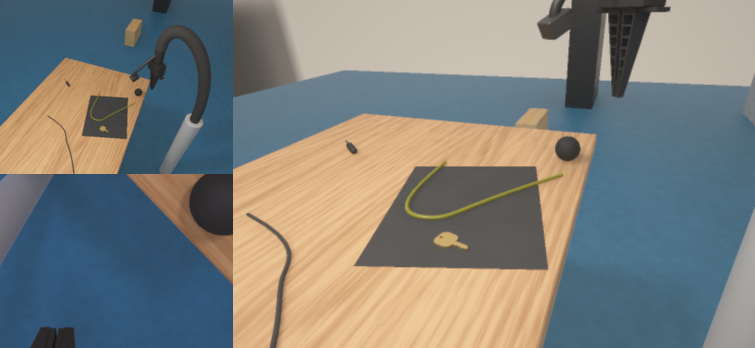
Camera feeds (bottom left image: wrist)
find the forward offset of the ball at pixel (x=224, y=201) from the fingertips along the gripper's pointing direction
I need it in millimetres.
94 mm
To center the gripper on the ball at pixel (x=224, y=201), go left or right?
right
